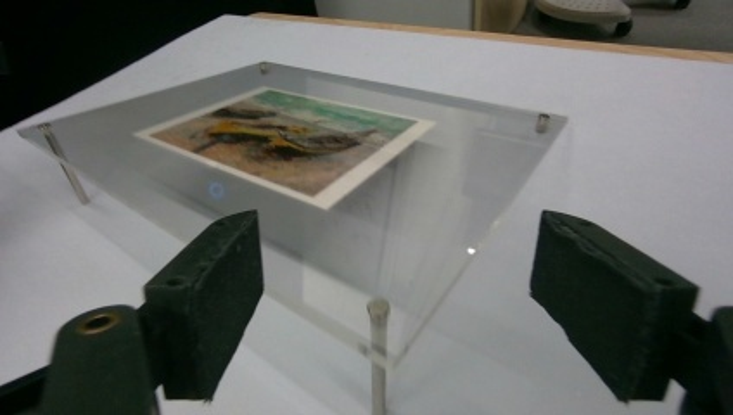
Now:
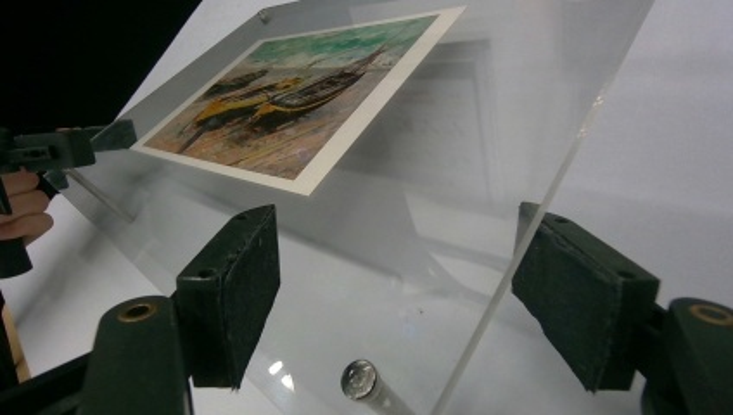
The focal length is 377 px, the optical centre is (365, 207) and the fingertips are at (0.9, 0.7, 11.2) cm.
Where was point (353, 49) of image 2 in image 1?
[352, 122]
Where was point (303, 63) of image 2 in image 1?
[309, 118]
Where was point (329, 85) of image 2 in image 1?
[335, 142]
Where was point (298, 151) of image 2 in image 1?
[313, 179]
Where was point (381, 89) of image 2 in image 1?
[377, 156]
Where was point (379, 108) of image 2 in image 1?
[375, 168]
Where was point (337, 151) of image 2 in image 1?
[346, 187]
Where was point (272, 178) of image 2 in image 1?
[293, 192]
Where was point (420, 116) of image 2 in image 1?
[397, 185]
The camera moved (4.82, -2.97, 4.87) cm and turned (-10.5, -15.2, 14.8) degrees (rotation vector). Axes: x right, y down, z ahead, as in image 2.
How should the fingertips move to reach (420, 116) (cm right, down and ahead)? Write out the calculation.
Match in image 1: (397, 185)
Lens distortion: small
With the camera's turn undone = (397, 185) rotated by (10.5, 15.2, -14.8) degrees = (487, 89)
Disparity in x = 487 - 420 = 67 px
Pixels from centre = 487 - 365 = 122 px
Depth = (focal length · move right - pixels from centre · move ahead) / disparity = (377 · 4.82 - 122 · 4.87) / 67 = (1817.14 - 594.14) / 67 = 1223 / 67 = 18.3 cm
Right of the camera = (x - centre x) · depth / focal length = (420 - 365) · 18.3 / 377 = 2.7 cm
Down from the camera = (y - centre y) · depth / focal length = (116 - 207) · 18.3 / 377 = -4.4 cm
From the fingertips = (right, down, depth) - fingertips = (2.7, -4.4, 18.3) - (0.9, 0.7, 11.2) = (1.8, -5.1, 7.1) cm
Would closing now pinch that exact spot? no
